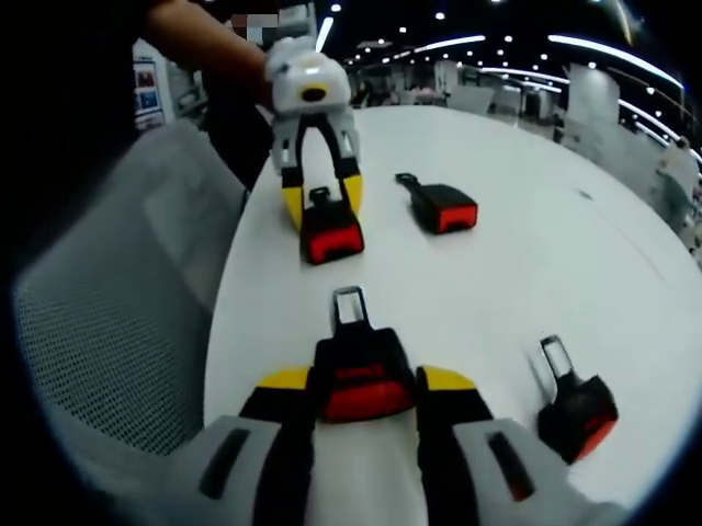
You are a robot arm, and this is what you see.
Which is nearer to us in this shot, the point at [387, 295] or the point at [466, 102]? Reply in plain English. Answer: Of the point at [387, 295] and the point at [466, 102], nearest the camera position is the point at [387, 295].
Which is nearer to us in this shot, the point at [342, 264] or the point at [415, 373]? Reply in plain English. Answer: Of the point at [342, 264] and the point at [415, 373], nearest the camera position is the point at [415, 373].
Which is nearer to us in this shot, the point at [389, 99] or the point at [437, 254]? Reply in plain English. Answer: Of the point at [389, 99] and the point at [437, 254], nearest the camera position is the point at [437, 254].
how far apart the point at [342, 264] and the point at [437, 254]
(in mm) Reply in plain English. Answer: The distance of the point at [342, 264] from the point at [437, 254] is about 81 mm.
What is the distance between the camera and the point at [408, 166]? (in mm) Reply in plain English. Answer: Seen from the camera, the point at [408, 166] lies at a depth of 358 mm.
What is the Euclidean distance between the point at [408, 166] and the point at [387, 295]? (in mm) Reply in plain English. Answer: From the point at [408, 166] to the point at [387, 295] it is 280 mm.
